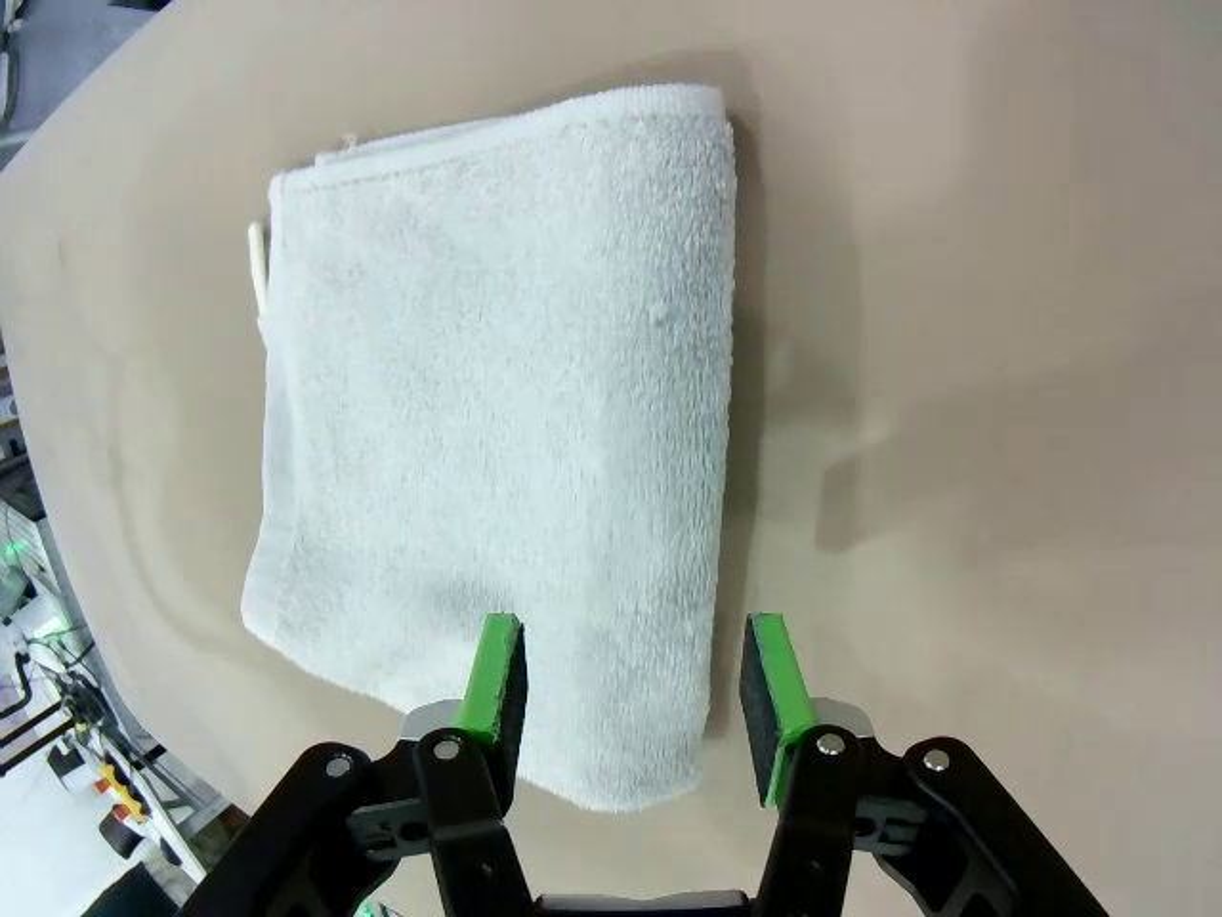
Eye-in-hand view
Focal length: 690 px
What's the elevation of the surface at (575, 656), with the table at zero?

about 0.027 meters

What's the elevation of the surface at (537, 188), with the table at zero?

about 0.015 meters

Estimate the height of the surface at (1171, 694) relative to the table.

about 0.000 meters

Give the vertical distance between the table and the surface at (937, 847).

about 0.090 meters

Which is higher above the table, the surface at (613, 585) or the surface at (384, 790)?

the surface at (384, 790)

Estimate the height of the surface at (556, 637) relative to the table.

about 0.024 meters

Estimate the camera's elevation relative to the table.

about 0.163 meters

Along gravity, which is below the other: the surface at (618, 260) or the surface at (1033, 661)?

the surface at (1033, 661)

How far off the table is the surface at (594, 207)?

about 0.020 meters

